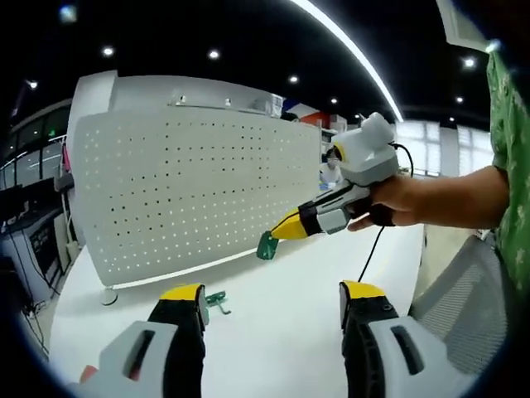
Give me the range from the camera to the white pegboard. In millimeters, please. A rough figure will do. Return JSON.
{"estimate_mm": 312}
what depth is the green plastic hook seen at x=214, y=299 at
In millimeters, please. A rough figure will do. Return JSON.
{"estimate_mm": 277}
